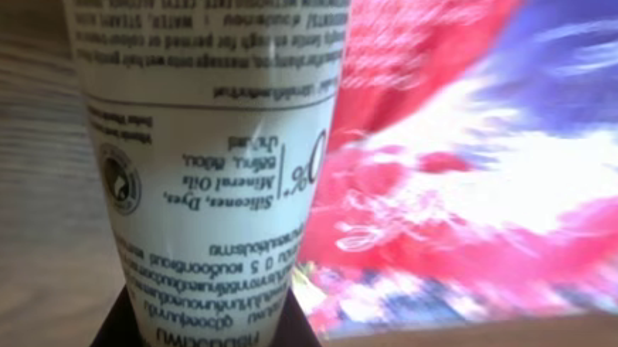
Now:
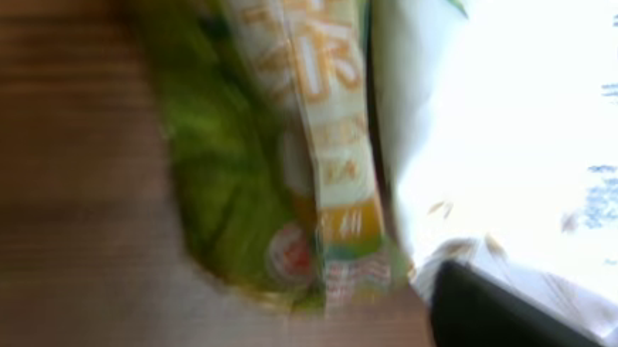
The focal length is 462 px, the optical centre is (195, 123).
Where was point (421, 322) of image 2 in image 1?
on the gripper
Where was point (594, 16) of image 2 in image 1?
out of view
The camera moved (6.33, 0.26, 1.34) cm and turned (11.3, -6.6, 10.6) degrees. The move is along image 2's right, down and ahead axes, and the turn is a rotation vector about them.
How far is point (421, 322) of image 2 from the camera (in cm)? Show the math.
Match in image 1: it moves with the camera, so can't triangulate
Estimated depth: about 8.8 cm
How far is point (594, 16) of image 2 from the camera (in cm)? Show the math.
Match in image 1: out of view, so can't triangulate
Estimated depth: about 8.7 cm
